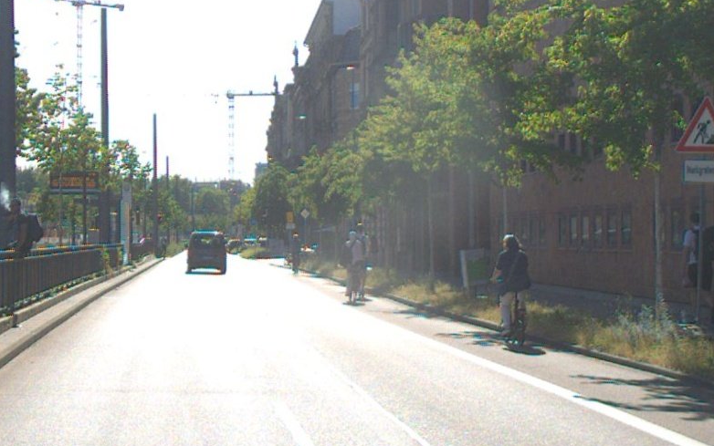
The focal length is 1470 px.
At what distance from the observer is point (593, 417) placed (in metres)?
13.8

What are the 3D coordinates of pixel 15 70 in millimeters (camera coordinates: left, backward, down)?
(6688, -28420, -2852)

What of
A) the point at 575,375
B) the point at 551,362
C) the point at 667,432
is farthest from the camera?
the point at 551,362

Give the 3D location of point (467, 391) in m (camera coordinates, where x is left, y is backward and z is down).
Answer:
(-1.15, -15.75, 1.70)

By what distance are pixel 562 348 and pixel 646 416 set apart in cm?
877

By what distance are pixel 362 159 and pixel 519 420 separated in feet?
125

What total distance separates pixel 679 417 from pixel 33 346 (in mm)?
9699

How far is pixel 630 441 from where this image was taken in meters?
12.1

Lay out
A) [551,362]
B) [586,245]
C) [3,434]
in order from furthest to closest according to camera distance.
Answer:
[586,245], [551,362], [3,434]

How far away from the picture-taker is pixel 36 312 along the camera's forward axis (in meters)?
25.7

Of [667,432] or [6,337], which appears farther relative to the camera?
[6,337]

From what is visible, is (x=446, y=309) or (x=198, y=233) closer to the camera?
(x=446, y=309)

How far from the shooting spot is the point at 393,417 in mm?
13327

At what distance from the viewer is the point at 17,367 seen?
17.3m

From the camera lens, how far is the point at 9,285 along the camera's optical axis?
893 inches

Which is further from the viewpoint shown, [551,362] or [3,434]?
[551,362]

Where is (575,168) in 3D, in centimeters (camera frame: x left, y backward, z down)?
(-462, -3218, -111)

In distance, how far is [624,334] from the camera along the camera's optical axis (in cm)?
2124

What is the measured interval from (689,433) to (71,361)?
827cm

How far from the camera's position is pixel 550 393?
51.7ft

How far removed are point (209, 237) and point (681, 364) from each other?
4781cm

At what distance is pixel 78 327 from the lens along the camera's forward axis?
2498 centimetres

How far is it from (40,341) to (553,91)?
14.3m
